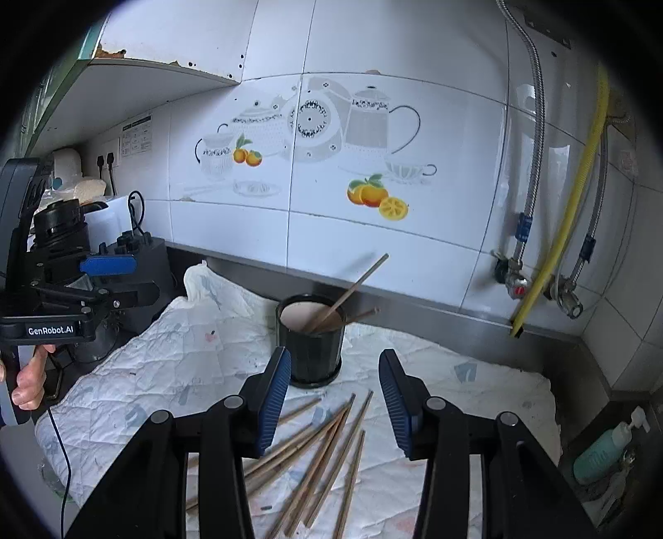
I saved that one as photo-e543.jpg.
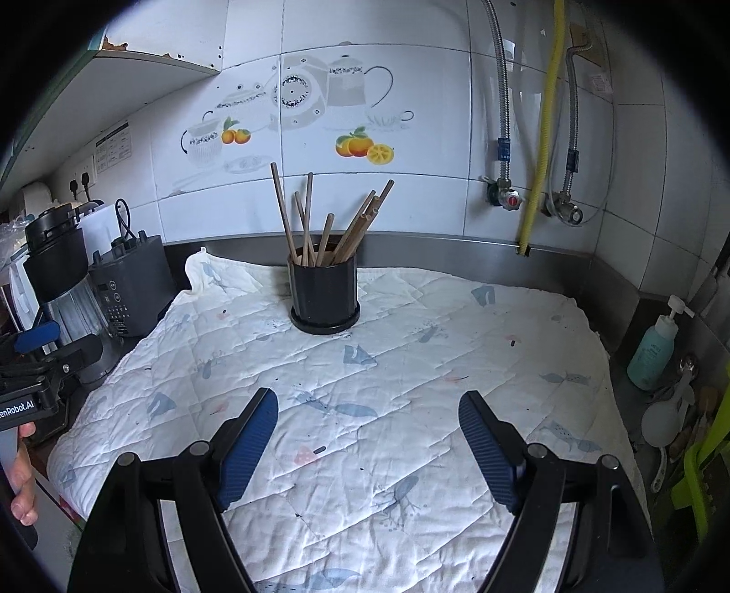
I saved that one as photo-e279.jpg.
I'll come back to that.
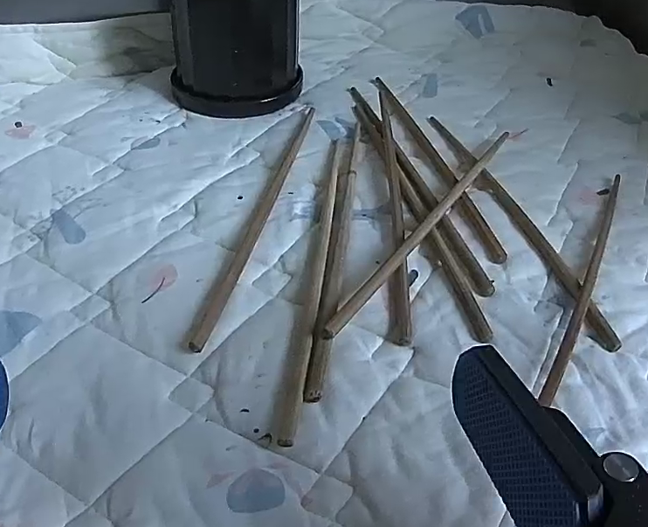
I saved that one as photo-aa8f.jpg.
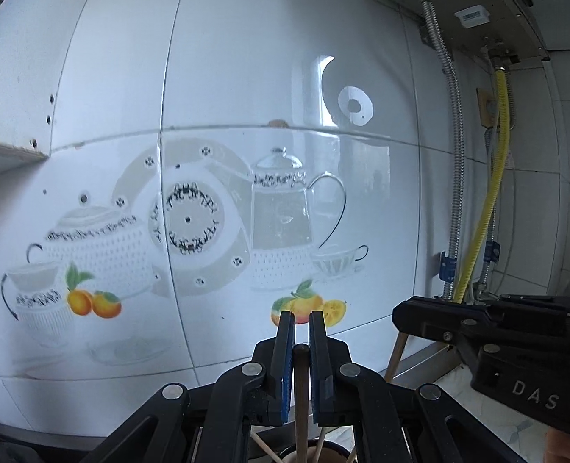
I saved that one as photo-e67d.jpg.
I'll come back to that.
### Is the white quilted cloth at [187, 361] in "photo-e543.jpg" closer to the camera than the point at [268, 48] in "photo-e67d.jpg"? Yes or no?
no

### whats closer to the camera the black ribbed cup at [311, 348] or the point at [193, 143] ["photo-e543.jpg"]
the black ribbed cup at [311, 348]

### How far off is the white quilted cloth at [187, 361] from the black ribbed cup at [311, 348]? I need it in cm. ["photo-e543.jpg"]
23 cm

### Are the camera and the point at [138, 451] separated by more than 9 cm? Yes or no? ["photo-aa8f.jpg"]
yes

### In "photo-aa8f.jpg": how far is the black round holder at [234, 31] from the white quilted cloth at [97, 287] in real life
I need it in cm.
22 cm

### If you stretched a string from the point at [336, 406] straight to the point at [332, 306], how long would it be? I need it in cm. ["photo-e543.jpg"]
15 cm

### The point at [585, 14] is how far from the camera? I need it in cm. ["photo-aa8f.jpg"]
63 cm

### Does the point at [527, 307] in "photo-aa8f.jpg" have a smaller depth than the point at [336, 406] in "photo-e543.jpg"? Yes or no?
yes

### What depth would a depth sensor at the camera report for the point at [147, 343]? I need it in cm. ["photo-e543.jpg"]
39 cm

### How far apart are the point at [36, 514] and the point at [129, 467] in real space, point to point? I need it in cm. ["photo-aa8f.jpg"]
5 cm

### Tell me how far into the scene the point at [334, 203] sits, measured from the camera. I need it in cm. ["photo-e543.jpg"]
40 cm

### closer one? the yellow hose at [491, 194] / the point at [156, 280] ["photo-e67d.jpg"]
the point at [156, 280]

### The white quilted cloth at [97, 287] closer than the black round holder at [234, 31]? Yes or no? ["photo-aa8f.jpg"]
yes

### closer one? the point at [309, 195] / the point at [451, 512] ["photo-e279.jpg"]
the point at [451, 512]

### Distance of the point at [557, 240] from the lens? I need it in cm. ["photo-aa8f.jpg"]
32 cm

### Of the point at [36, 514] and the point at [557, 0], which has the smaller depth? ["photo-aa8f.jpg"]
the point at [36, 514]

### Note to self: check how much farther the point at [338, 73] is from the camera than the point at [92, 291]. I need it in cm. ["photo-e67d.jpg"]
7 cm

